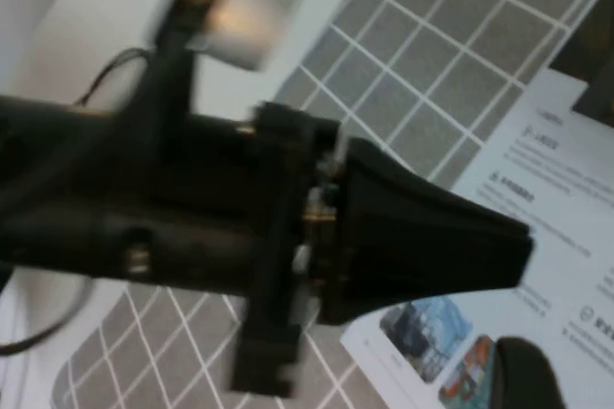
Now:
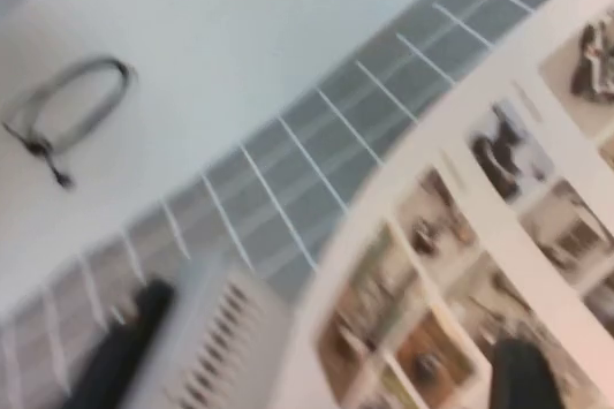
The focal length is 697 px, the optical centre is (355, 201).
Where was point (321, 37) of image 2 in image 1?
out of view
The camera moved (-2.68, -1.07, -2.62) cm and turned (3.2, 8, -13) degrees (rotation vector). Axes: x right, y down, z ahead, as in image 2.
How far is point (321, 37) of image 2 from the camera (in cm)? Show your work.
Same point in image 1: out of view, so can't triangulate
Depth ≈ 59.6 cm
